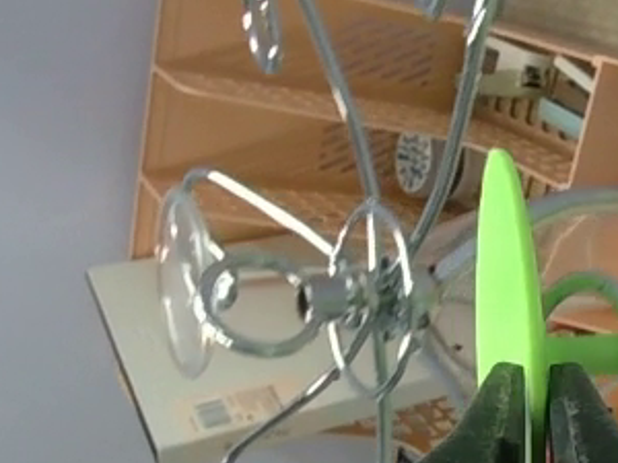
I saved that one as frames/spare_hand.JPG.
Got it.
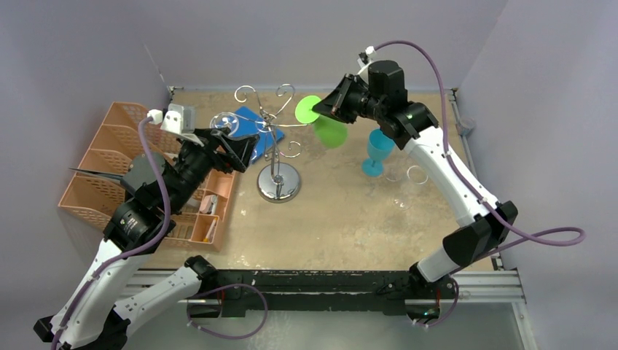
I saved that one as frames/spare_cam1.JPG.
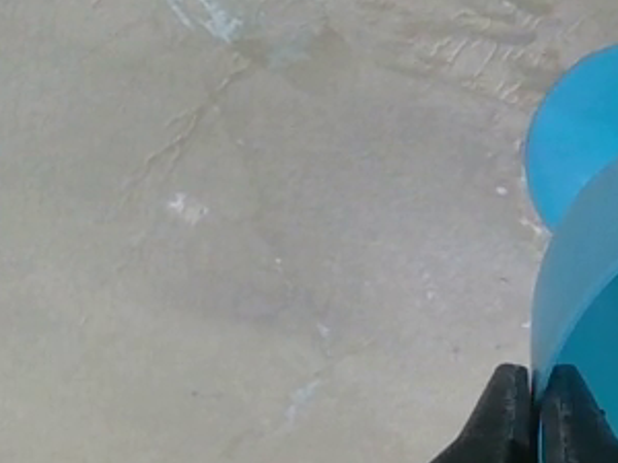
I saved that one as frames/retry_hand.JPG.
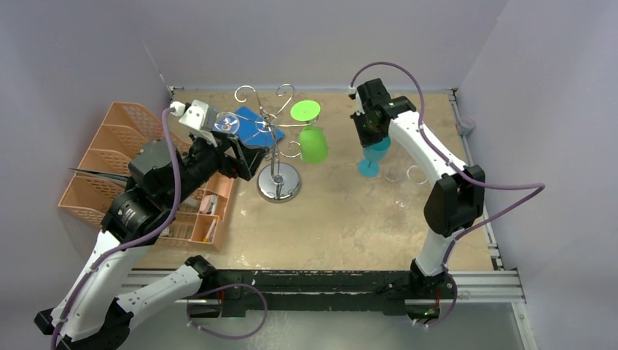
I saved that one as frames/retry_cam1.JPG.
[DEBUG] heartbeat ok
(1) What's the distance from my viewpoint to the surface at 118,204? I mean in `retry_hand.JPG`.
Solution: 31.3 cm.
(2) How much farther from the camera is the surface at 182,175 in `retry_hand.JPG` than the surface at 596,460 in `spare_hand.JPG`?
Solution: 21.2 cm.
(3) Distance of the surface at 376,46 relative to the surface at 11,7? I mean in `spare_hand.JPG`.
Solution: 24.9 cm.
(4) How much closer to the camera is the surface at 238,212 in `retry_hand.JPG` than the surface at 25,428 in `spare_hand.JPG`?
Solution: 44.3 cm.
